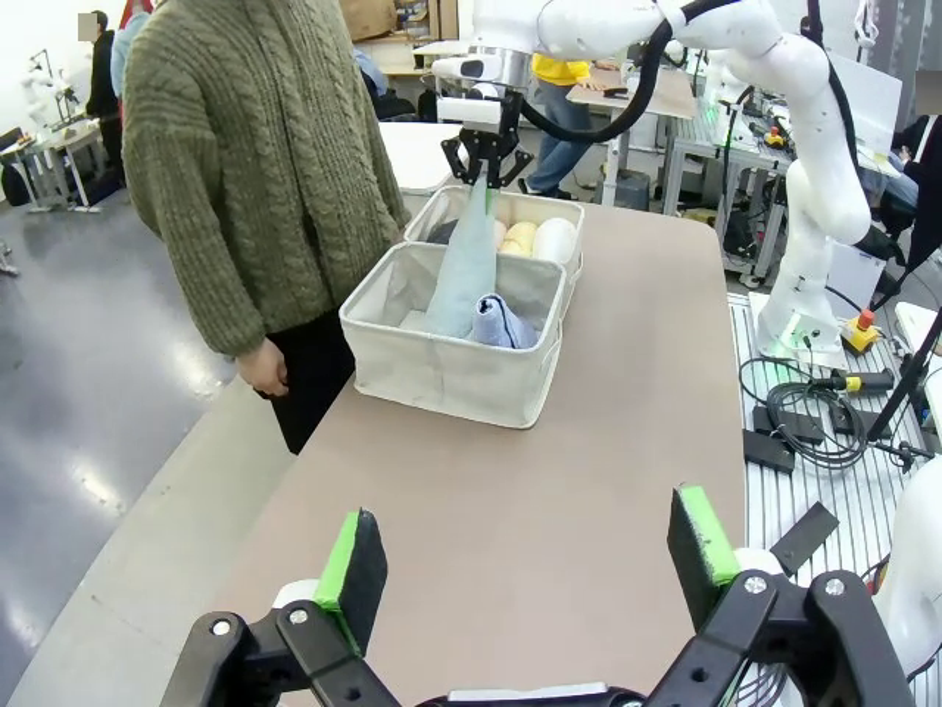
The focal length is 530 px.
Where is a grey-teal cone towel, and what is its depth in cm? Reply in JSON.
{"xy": [465, 262], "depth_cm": 72.0}
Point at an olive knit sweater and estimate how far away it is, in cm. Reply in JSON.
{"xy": [258, 161], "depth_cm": 69.4}
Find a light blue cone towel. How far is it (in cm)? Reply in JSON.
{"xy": [501, 318], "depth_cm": 64.2}
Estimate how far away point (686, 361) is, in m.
0.82
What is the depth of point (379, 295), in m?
0.81
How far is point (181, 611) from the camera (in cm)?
131.9
